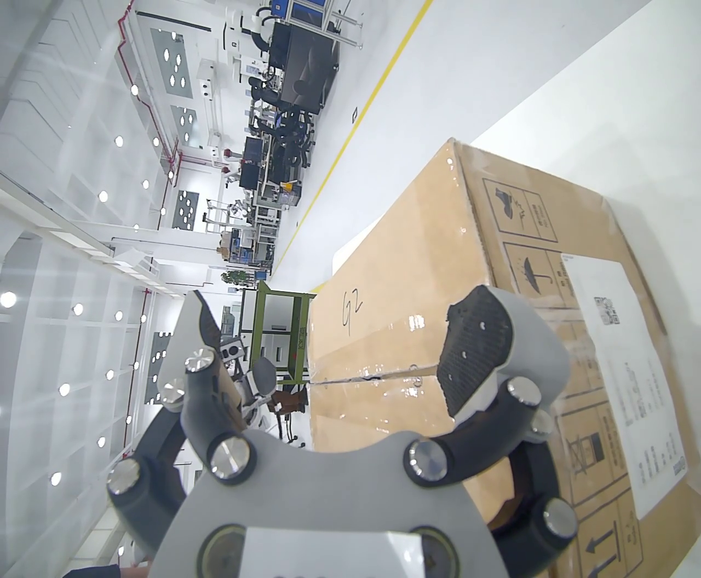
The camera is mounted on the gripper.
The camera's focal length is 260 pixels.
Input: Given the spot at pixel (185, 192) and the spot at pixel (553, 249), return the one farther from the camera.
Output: spot at pixel (185, 192)
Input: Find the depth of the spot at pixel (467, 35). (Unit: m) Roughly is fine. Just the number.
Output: 1.2
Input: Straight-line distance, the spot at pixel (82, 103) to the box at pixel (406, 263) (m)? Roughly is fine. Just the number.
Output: 5.9
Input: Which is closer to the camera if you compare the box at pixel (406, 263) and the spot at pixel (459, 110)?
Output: box at pixel (406, 263)
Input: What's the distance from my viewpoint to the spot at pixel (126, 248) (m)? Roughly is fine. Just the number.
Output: 5.1
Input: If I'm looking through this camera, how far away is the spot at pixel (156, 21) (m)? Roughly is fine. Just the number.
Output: 4.1
